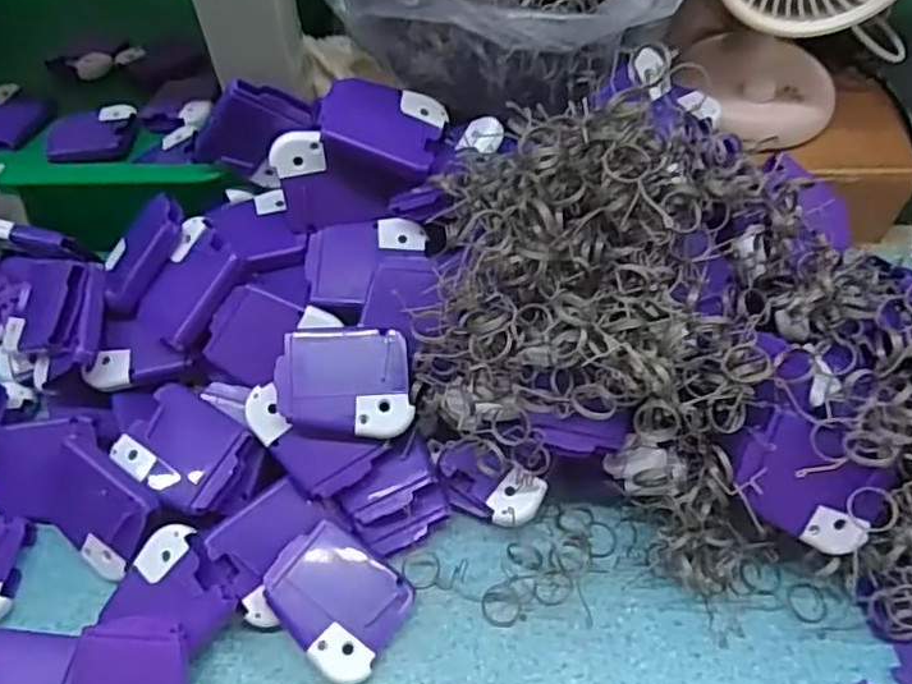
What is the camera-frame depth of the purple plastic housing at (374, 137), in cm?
37.5
